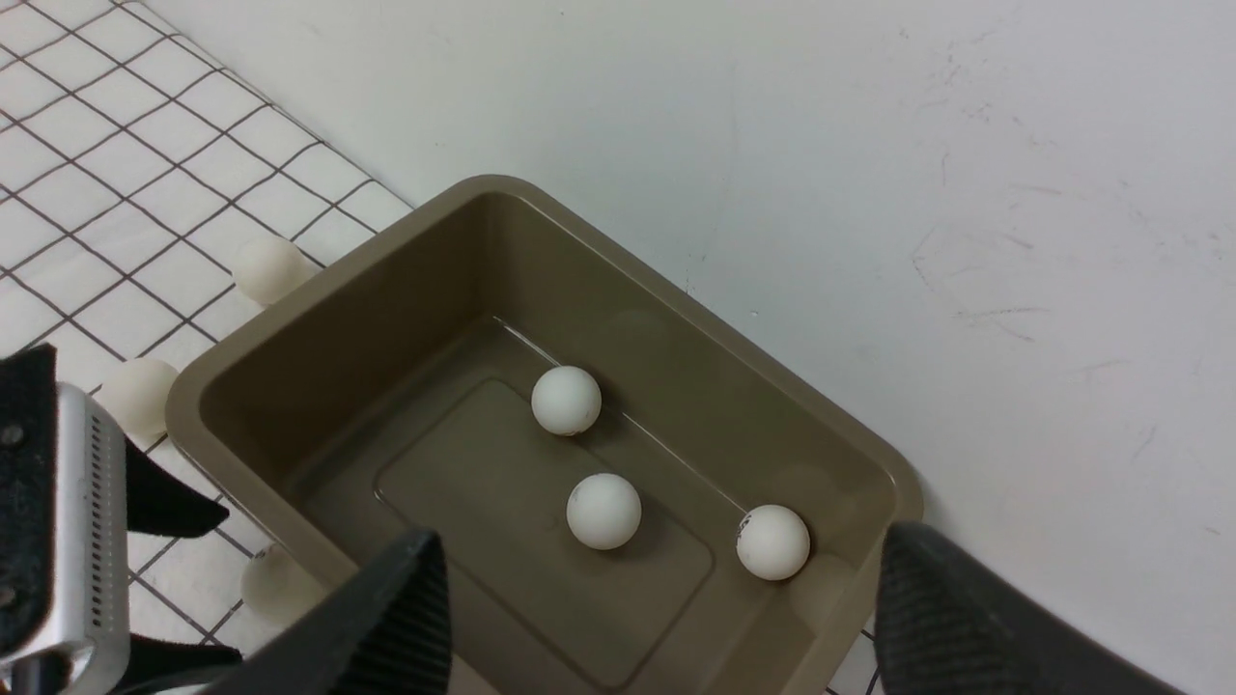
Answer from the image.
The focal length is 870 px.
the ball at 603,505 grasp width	40 mm.
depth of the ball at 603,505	461 mm.
